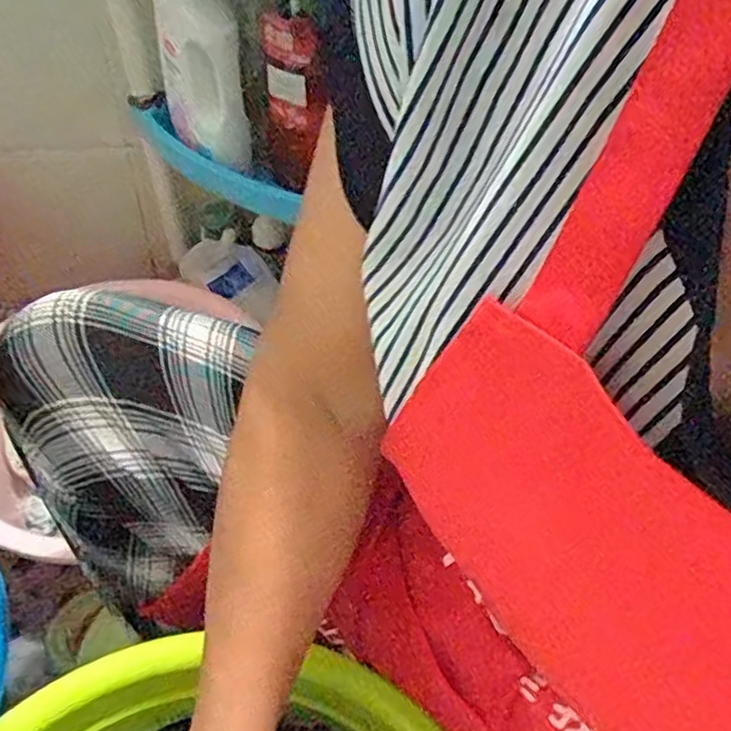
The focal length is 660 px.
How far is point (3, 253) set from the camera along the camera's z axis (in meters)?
0.977

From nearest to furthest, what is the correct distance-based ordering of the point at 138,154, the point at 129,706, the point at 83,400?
1. the point at 83,400
2. the point at 129,706
3. the point at 138,154

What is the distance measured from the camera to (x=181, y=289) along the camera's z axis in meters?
0.904

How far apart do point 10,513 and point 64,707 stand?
0.561 metres

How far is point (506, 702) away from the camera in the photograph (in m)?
0.332

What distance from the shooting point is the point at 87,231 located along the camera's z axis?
41.28 inches

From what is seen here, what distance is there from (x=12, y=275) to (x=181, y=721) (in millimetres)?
794

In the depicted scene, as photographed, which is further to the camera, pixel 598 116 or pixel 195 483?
pixel 195 483

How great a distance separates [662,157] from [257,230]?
81.7cm

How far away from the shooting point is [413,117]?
195mm

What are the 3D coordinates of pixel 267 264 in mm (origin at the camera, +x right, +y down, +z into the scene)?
(-146, -151, 981)

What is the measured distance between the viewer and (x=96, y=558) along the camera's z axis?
501 mm

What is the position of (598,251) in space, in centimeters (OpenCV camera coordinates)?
(6.3, -3.1, 17.6)

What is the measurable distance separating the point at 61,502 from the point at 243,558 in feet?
0.602

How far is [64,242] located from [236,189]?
360 mm

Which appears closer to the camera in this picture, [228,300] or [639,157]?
[639,157]

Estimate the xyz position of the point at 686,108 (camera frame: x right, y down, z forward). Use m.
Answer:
(0.076, -0.061, 0.153)

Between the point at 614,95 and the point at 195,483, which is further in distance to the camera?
the point at 195,483

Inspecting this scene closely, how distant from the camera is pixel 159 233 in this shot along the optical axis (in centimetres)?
113.8

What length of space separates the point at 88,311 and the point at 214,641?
217 millimetres

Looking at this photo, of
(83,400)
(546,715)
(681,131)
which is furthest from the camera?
(83,400)

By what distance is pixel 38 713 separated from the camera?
421 millimetres

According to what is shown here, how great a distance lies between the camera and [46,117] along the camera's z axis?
77.7 cm
